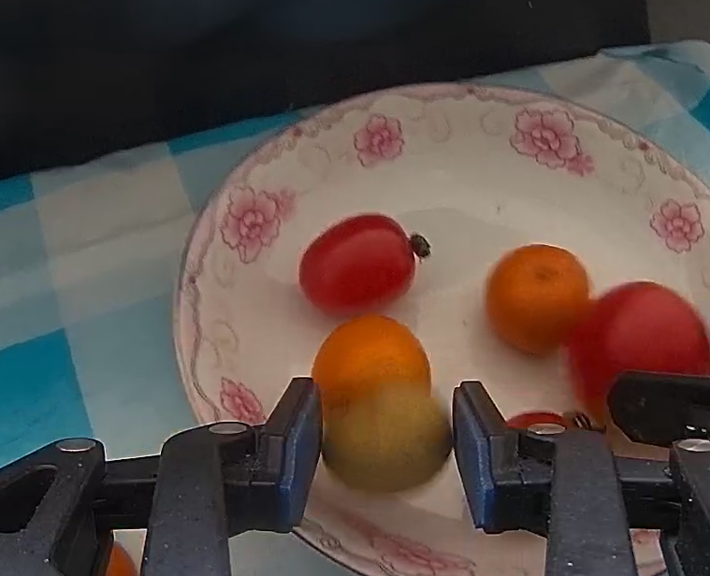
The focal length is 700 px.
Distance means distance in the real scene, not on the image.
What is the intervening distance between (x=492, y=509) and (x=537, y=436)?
0.015 metres

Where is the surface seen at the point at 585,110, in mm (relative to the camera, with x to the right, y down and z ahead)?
(82, -63, 234)

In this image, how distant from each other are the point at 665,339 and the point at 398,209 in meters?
0.102

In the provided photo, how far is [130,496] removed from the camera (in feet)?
0.304

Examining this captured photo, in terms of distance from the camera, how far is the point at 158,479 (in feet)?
0.300

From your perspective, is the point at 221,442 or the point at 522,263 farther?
the point at 522,263

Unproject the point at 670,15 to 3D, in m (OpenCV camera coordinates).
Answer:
(0.156, -0.134, 0.303)

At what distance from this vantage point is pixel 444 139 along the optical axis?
0.243m

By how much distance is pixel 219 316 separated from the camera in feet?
0.629

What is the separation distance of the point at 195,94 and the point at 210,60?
0.016 meters

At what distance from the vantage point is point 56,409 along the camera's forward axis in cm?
19.6

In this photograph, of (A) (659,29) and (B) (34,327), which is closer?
(B) (34,327)

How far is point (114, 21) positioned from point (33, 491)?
0.173 meters

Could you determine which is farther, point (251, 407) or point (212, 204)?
point (212, 204)

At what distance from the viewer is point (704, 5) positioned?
0.997 ft

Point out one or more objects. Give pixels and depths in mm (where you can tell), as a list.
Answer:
- orange fruit (115, 573)
- blurred yellow-green fruit (384, 439): 151 mm
- flowered plate (544, 138): 240 mm

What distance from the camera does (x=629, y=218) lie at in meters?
0.229

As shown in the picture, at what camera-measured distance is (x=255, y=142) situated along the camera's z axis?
26.1 centimetres
